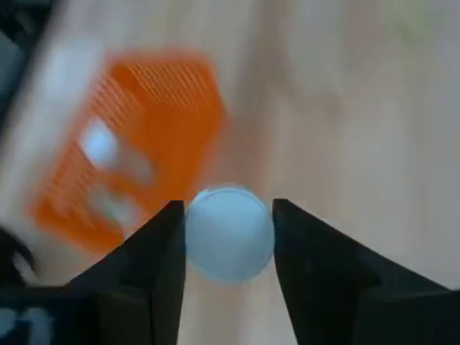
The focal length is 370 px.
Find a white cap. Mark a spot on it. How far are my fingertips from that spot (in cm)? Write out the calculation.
Where the fingertips would meet: pixel (234, 219), depth ≈ 11.0 cm
White cap: pixel (231, 230), depth ≈ 9.5 cm
Ahead = object depth − fingertip depth = 9.5 − 11.0 = -1.5 cm
Right of the fingertips ≈ -0.2 cm
Down from the fingertips ≈ 0.0 cm
Distance = √(ahead² + right² + down²) = √((-1.5)² + (-0.2)² + 0.0²) = 1.5 cm
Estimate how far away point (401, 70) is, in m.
0.239
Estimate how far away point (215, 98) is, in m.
0.256
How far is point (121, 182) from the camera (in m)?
0.288
